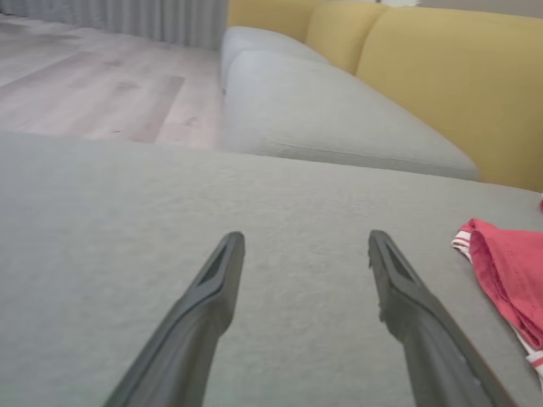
pixel 225,401 depth estimate ... 0.149 m
depth of pixel 175,181 ... 0.309 m
pixel 231,263 to pixel 15,122 dist ... 1.493 m
measured depth of pixel 334,252 ... 0.248 m
true distance pixel 334,252 to pixel 35,302 ... 0.193 m
real distance pixel 225,401 to pixel 175,181 ... 0.209 m
pixel 231,263 depth from viewpoint ... 0.090 m
pixel 312,241 distance to camera ... 0.255 m
